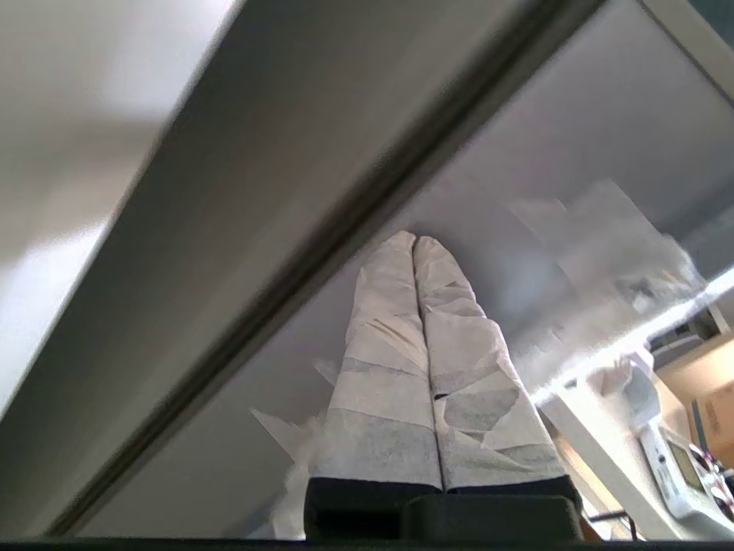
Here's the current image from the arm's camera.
The spot at (652,421) is how far from the camera? Reply in plain English.
In camera coordinates, the spot at (652,421) has a depth of 78.2 cm.
Tell me the distance between the spot at (651,414) and the spot at (652,421). Reply in plain English.
Measured in 3D, the distance from the spot at (651,414) to the spot at (652,421) is 1.1 cm.
What's the range from the camera to the spot at (651,414)? Reply in plain English.
From the lens, the spot at (651,414) is about 78.7 cm away.
At what distance from the camera does the spot at (715,500) appear? Reply in plain English.
The z-distance from the camera to the spot at (715,500) is 73.1 cm.
How much distance separates the camera from the spot at (652,432)? Reply in plain English.
The spot at (652,432) is at a depth of 76.9 cm.
